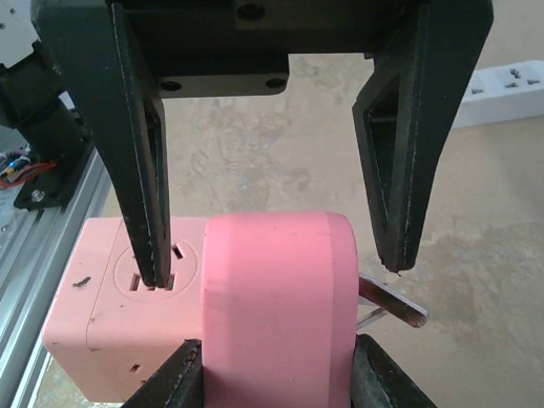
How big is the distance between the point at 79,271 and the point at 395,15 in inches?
5.34

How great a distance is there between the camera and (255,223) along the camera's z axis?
3.29 inches

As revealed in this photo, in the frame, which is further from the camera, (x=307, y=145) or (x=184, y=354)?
(x=307, y=145)

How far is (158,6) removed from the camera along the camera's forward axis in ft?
0.343

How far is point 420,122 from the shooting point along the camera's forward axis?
0.374 feet

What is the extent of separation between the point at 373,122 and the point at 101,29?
93mm

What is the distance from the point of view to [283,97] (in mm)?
518

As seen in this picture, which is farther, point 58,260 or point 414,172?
point 58,260

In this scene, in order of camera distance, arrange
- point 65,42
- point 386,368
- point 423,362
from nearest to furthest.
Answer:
1. point 386,368
2. point 65,42
3. point 423,362

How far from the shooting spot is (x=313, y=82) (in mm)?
524

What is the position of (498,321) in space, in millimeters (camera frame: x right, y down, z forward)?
(153, 79, 271)

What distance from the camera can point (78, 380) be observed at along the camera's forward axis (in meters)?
0.153

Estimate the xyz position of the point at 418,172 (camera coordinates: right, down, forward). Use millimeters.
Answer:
(42, -9, 118)

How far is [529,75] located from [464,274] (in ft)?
0.730

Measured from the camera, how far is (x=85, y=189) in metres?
0.486

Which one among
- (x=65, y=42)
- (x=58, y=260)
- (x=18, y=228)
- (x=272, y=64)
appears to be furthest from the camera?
(x=18, y=228)

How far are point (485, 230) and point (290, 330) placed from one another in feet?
0.967

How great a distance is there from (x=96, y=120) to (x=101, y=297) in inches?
2.69

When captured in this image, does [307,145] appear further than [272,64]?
Yes

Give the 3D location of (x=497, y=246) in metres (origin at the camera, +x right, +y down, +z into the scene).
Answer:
(0.172, 0.033, 0.310)

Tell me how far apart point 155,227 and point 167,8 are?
0.185 feet

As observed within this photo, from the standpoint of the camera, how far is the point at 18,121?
1.531 ft

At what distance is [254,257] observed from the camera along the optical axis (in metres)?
0.078
